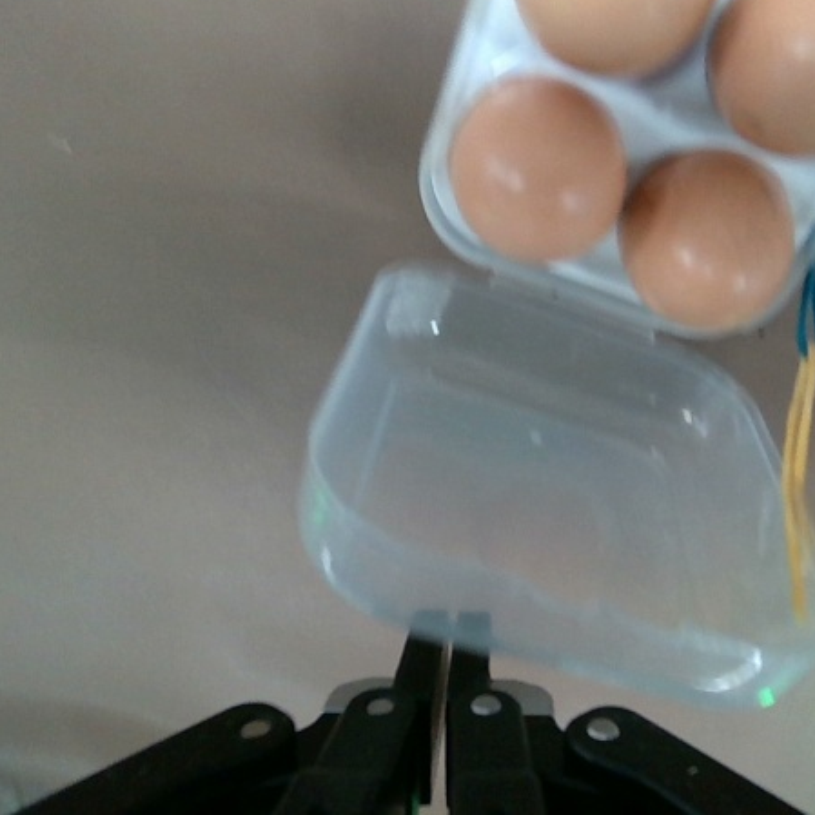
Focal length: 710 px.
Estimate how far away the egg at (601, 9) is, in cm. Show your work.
Actual size: about 3.7 cm
Opposite edges: (520, 9), (710, 9)
Size in pixels = 710 - 520 = 190 px
Distance = focal length * actual size / size in pixels = 710 * 3.7 / 190 = 13.8 cm
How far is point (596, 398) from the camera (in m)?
0.240
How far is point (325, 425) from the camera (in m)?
0.209
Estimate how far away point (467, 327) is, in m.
0.231
